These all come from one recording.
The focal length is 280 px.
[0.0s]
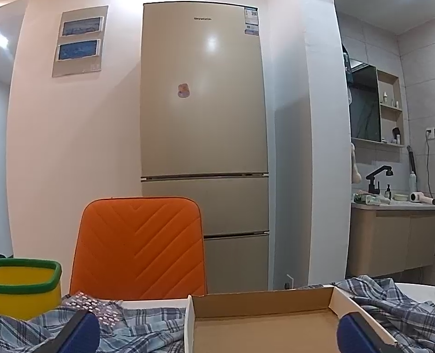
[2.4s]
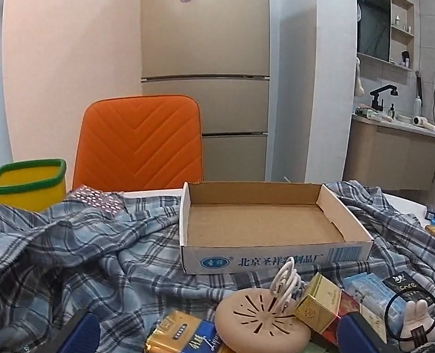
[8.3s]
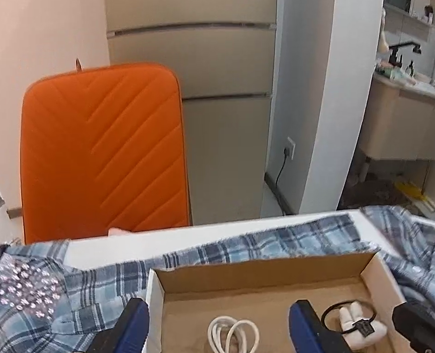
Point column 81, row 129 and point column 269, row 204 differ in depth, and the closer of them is point column 81, row 129.
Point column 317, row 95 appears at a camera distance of 109 cm.
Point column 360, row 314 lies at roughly 22 cm from the camera.
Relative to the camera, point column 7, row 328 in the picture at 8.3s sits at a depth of 19 cm.
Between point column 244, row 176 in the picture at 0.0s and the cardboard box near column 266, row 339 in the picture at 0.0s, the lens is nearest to the cardboard box near column 266, row 339 in the picture at 0.0s.
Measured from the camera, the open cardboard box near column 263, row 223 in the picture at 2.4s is 42 cm away.
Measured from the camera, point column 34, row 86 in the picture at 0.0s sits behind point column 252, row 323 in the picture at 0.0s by 108 cm.
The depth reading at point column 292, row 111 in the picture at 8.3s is 133 cm.
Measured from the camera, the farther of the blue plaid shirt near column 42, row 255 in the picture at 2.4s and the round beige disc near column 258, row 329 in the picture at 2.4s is the blue plaid shirt.
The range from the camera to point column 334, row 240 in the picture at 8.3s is 35 cm.
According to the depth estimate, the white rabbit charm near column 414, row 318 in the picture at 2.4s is 19 cm from the camera.
